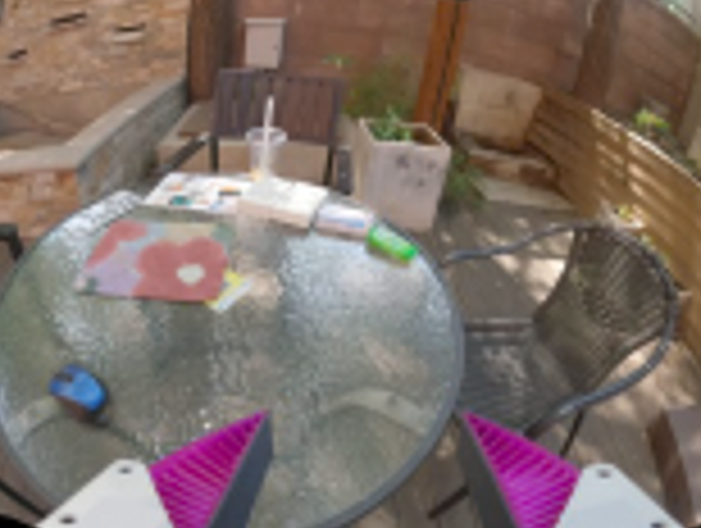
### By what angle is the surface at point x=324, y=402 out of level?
~0 degrees

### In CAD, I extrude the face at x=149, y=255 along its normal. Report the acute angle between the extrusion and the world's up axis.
~1 degree

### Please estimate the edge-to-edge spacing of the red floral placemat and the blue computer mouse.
~173 millimetres

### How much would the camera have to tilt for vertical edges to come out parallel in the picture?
~37 degrees

